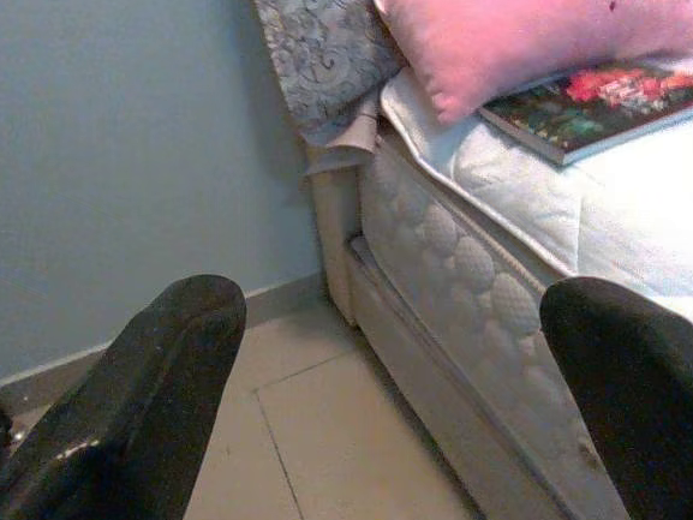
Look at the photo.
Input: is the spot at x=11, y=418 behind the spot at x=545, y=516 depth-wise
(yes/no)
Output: Yes
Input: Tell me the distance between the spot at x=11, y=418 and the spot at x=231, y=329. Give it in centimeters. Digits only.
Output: 121.4
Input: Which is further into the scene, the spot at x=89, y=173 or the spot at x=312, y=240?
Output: spot at x=312, y=240
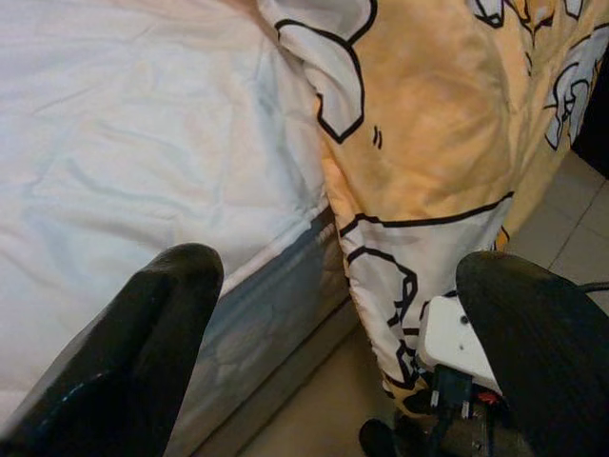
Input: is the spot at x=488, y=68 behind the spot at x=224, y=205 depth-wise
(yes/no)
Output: Yes
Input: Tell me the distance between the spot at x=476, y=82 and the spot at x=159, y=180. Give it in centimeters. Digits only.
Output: 28.0
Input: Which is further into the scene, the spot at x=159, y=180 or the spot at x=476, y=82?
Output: spot at x=476, y=82
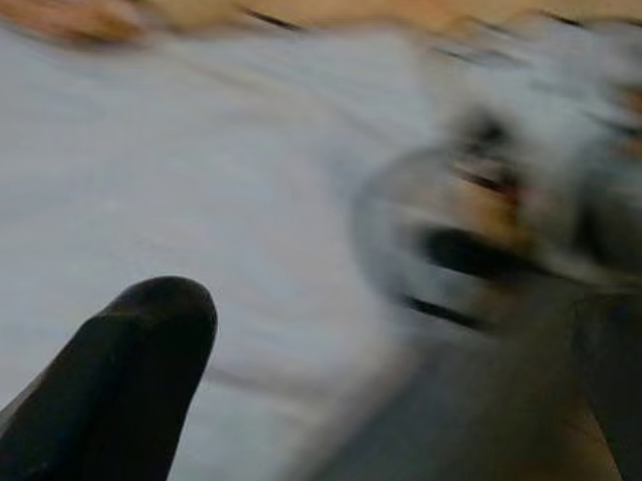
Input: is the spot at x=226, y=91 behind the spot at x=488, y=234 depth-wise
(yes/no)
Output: Yes
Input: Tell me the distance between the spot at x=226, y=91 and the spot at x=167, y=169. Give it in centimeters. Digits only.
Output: 10.0
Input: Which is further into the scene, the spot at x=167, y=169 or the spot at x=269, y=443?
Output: spot at x=167, y=169
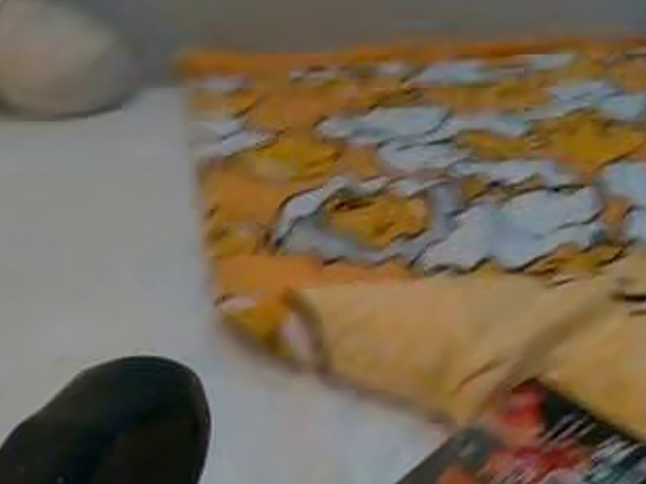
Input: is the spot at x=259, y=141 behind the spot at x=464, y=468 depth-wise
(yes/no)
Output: Yes
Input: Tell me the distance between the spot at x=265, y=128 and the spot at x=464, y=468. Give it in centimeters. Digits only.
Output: 67.3
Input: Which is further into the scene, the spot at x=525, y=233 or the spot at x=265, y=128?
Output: spot at x=265, y=128
